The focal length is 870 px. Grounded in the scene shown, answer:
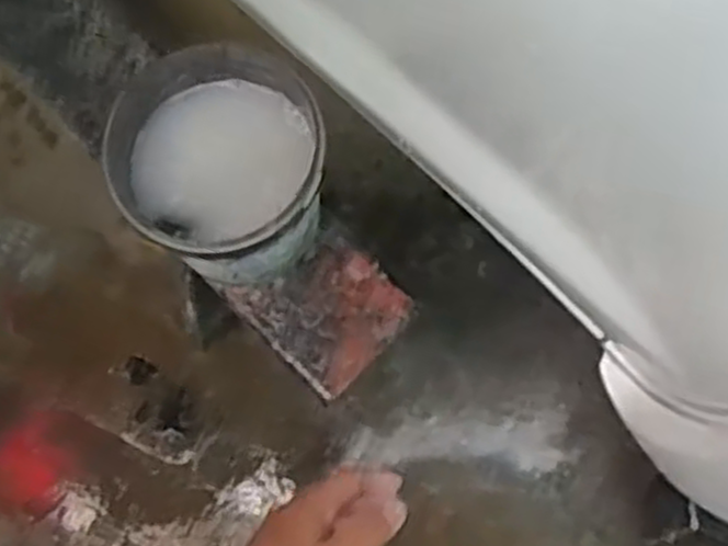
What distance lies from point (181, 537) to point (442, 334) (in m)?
0.552

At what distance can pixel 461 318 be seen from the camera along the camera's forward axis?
5.040ft

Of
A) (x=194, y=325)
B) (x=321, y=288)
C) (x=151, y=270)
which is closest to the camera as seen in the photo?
(x=321, y=288)

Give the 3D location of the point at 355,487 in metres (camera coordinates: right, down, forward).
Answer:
(-0.005, 0.131, 0.545)

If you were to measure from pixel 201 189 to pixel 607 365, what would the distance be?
458mm

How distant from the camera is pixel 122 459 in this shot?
1.491 meters

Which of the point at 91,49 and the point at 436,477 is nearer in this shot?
the point at 91,49

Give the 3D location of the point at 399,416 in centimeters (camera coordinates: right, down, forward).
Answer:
(5.8, 23.7, 147.5)

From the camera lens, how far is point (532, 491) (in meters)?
1.443

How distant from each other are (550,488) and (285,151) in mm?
787

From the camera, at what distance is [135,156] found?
0.947 metres

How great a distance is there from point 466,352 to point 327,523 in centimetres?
102.5

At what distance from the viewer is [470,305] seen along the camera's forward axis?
1535mm

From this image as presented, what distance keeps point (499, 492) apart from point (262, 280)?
608mm

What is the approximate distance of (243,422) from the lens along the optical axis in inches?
57.90

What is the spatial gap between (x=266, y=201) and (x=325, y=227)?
0.538 ft

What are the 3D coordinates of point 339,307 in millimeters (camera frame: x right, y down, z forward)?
(-31, 43, 1092)

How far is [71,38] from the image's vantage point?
1.154 meters

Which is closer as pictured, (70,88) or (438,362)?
(70,88)

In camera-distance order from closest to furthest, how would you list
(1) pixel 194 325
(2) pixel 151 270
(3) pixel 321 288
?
(3) pixel 321 288 < (1) pixel 194 325 < (2) pixel 151 270

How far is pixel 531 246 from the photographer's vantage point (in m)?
0.843

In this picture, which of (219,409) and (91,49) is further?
(219,409)

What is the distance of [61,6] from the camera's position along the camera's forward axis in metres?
1.173
